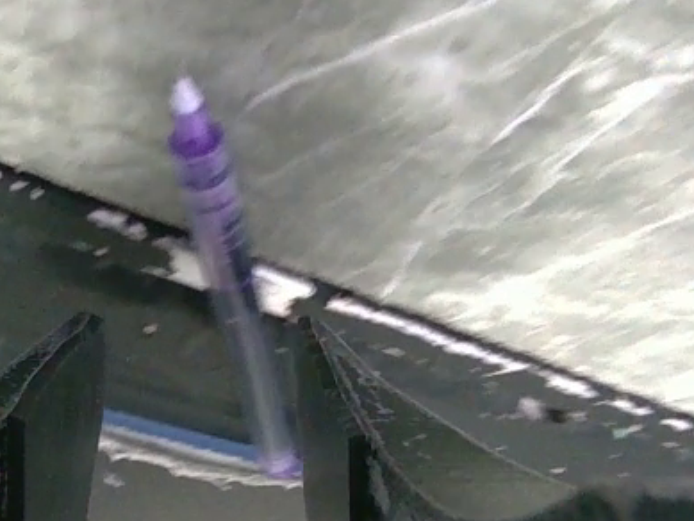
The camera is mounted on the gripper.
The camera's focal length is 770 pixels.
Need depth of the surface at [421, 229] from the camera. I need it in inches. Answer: 5.9 inches
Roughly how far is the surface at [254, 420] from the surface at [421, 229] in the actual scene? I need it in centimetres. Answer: 6.7 centimetres
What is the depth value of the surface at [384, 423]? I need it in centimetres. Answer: 9.4 centimetres
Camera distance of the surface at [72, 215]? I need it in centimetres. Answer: 13.4 centimetres
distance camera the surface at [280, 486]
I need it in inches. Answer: 8.2 inches
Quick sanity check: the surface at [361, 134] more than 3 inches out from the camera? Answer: yep
